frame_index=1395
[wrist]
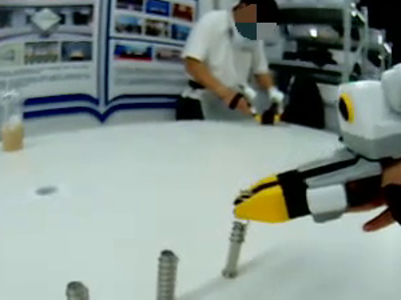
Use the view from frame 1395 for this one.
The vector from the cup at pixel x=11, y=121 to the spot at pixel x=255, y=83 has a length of 5 ft.
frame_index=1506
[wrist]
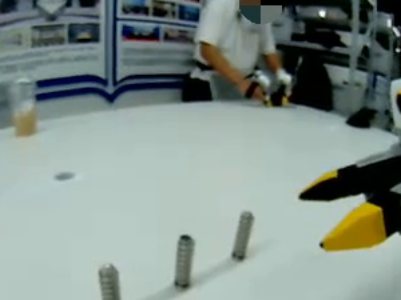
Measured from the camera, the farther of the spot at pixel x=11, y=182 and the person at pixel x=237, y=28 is the person at pixel x=237, y=28.
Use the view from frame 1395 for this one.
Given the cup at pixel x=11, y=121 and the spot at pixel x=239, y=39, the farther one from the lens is the spot at pixel x=239, y=39.
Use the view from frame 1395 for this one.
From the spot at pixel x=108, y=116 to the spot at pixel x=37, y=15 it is 4 ft.
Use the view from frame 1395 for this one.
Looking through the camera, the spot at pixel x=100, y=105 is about 7 ft away.
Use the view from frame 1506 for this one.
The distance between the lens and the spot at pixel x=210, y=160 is 2 ft.
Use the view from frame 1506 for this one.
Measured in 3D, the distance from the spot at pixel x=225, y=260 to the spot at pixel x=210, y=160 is 1 ft.
